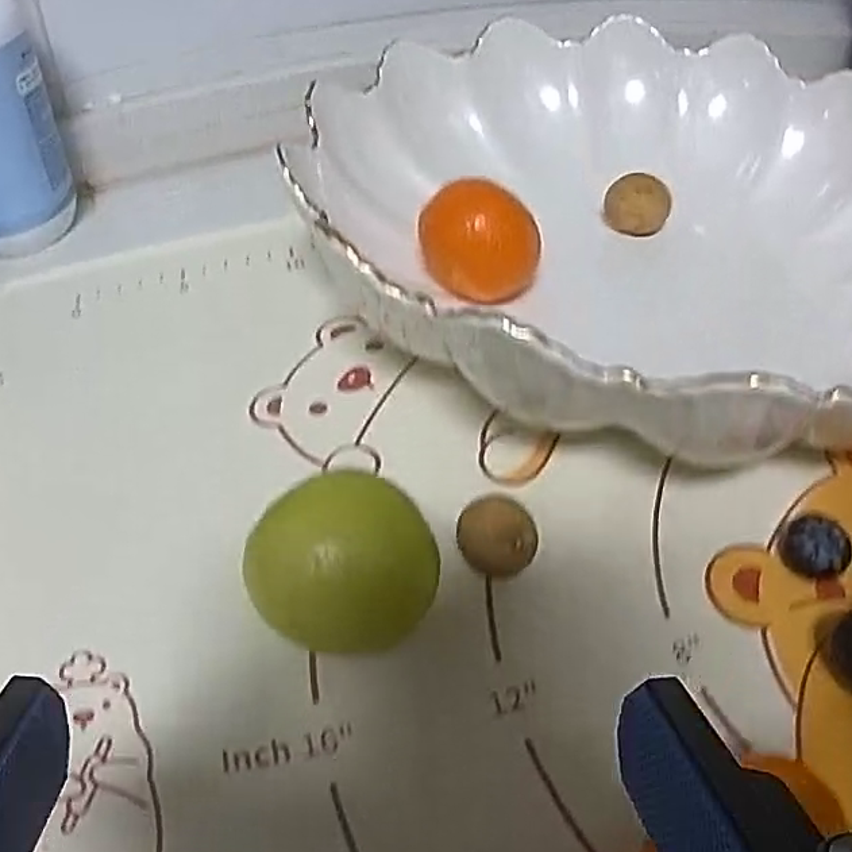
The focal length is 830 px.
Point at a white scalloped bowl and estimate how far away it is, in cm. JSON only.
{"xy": [827, 307], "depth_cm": 28.9}
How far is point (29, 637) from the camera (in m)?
0.23
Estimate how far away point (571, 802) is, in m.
0.18
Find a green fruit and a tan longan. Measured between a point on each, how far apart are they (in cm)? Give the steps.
Green fruit: pixel (340, 566), depth ≈ 19.1 cm
Tan longan: pixel (498, 532), depth ≈ 21.9 cm
Offset in the image plane ≈ 4.2 cm
Depth offset = 21.9 - 19.1 = 2.8 cm
Total distance = sqrt(offset in the image plane^2 + depth offset^2) = sqrt(4.2^2 + 2.8^2) = 5.0 cm
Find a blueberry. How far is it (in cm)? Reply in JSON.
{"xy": [816, 546], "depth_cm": 20.9}
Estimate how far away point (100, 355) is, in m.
0.32
